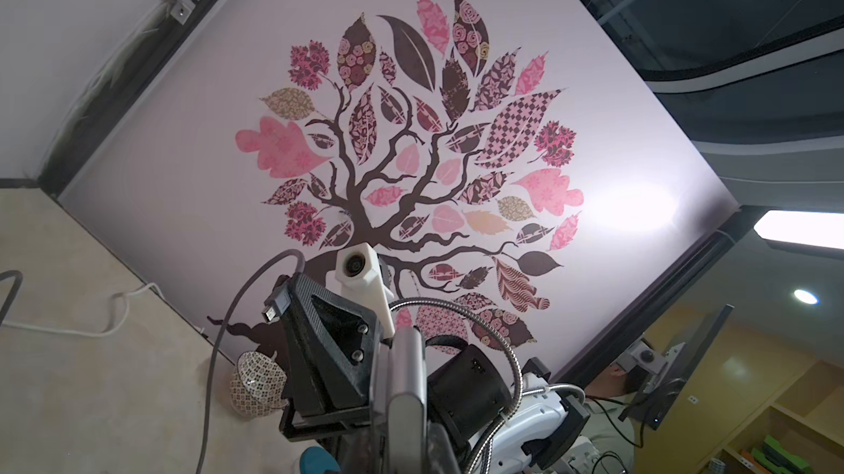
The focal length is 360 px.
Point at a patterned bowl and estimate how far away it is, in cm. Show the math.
Pixel: (260, 377)
Edges: (258, 352), (258, 417)
Apparent span = 417 - 352 = 65 px
Actual span ≈ 10.8 cm
Distance from the camera = focal length * actual span / apparent span = 360 * 10.8 / 65 = 59.8 cm
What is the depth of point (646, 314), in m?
0.756
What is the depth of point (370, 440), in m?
0.087
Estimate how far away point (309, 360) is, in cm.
21.1
